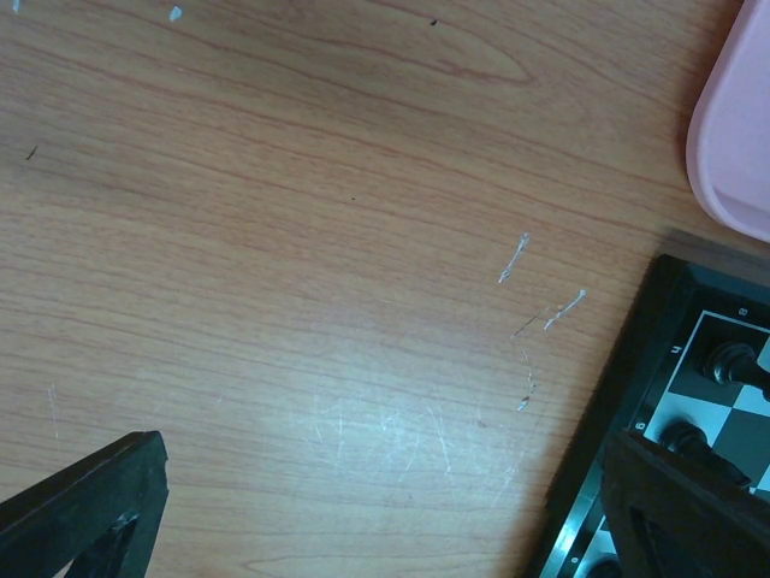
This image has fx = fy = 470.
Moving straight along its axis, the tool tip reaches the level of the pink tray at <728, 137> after 10.1 centimeters.
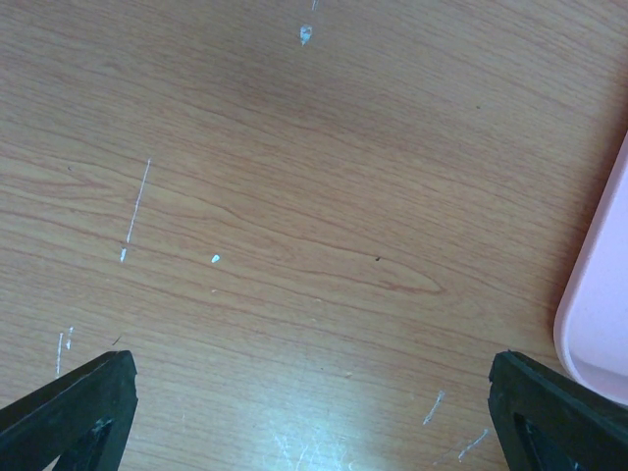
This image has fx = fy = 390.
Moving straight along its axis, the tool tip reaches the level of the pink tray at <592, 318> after 8.5 centimeters.
